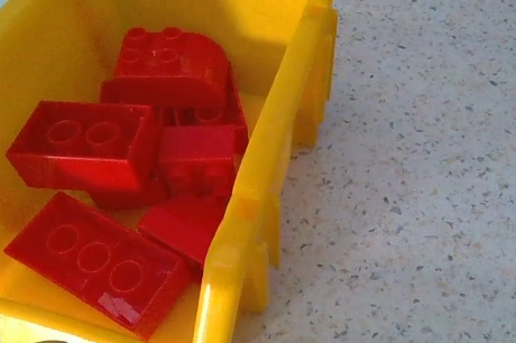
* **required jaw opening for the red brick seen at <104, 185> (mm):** 35
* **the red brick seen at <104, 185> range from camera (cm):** 17.0
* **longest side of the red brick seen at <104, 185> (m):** 0.053
